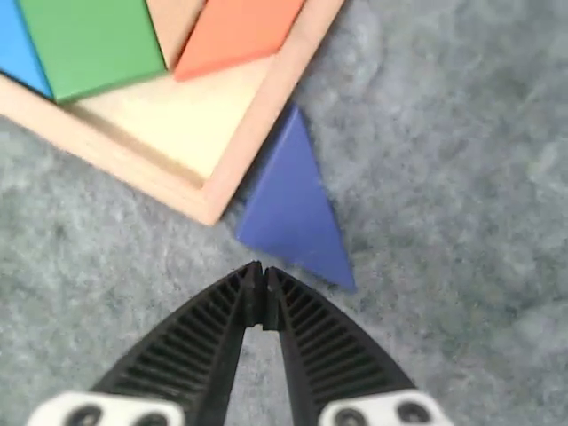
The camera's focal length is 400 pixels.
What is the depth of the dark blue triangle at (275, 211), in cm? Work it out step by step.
Actual size ≈ 3.3 cm
Opposite edges: (237, 224), (326, 195)
Size in the image = sqrt((326 - 237)^2 + (224 - 195)^2) = 94 px
Distance = focal length * actual size / size in the image = 400 * 3.3 / 94 = 14.0 cm
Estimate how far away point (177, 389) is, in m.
0.080
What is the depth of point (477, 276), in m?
0.152
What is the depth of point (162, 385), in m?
0.081
